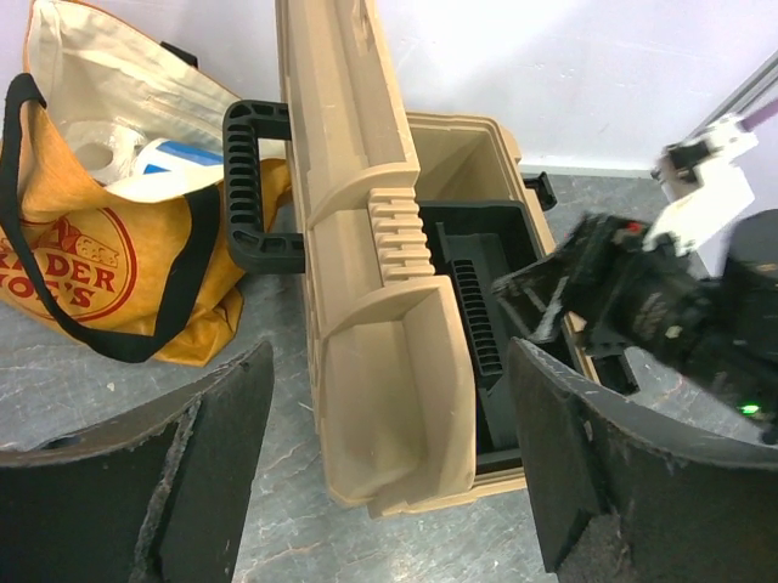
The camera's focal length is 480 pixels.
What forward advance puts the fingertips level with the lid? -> approx. 0.6 cm
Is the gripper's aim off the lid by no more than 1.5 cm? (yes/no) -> no
